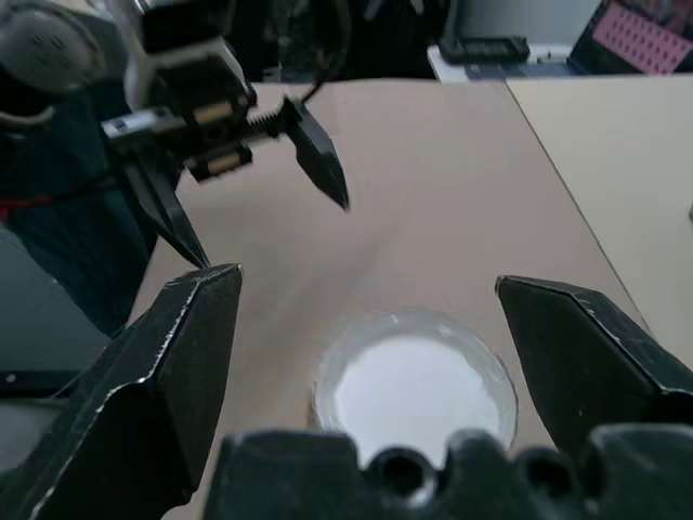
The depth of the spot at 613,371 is 6.5 centimetres.
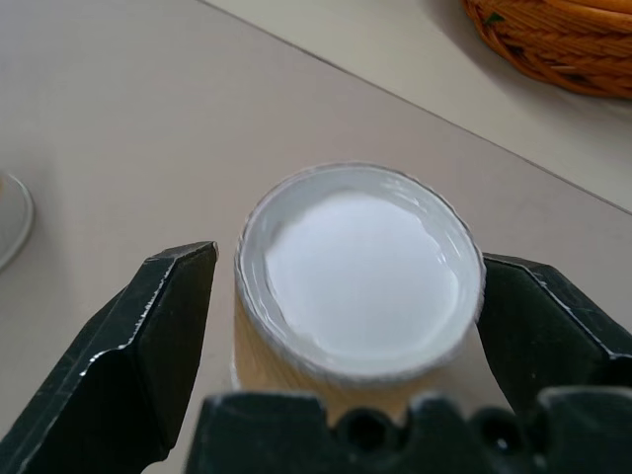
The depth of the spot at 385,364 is 7.4 centimetres.
